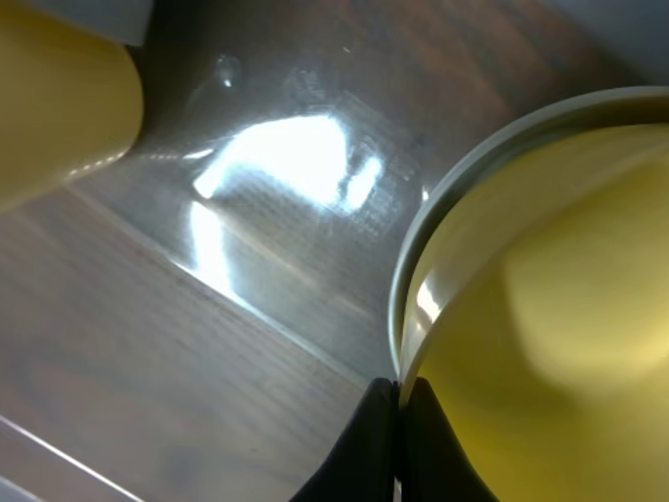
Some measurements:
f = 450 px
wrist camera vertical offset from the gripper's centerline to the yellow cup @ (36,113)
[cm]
5.5 cm up relative to the gripper axis.
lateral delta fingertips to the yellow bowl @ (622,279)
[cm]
Maybe 7.9 cm to the right.
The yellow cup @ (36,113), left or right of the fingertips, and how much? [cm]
Estimate: 9.2 cm to the left.
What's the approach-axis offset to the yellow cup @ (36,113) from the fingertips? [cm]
4.7 cm in the pointing direction.
